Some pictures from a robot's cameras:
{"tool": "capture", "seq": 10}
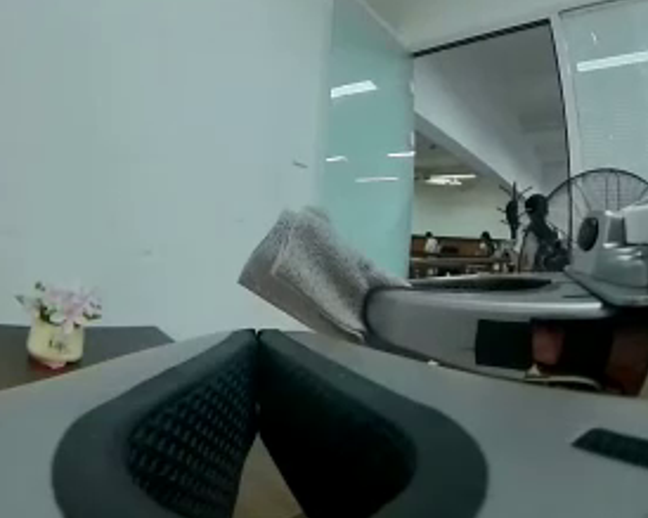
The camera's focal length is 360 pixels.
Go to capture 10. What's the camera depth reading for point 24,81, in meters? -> Around 0.7 m
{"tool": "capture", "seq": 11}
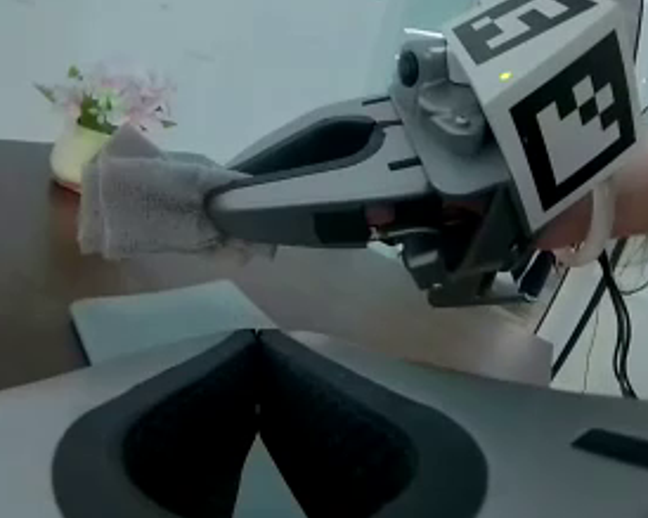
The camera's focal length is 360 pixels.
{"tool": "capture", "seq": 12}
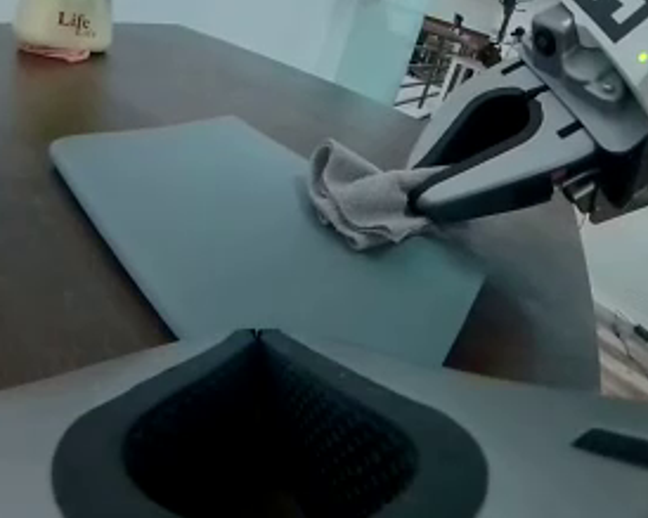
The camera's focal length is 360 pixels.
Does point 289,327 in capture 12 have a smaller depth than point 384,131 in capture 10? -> Yes
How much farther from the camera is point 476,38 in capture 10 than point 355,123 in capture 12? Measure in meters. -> 1.7 m
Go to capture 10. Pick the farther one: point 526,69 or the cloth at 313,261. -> Point 526,69
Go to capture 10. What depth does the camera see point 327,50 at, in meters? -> Around 1.7 m
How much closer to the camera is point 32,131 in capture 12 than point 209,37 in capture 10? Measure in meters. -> 0.9 m
